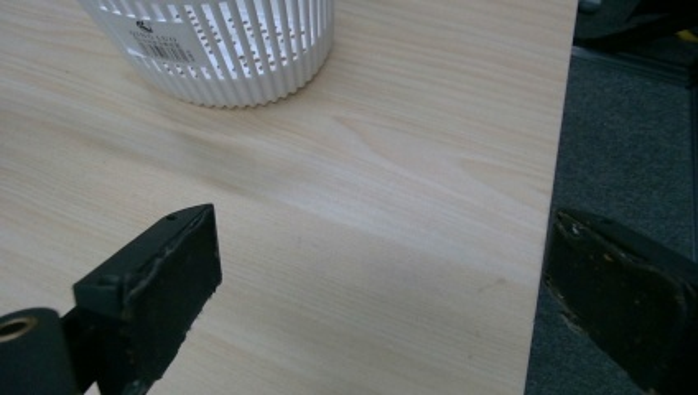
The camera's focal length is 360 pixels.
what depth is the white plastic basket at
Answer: 19.8 cm
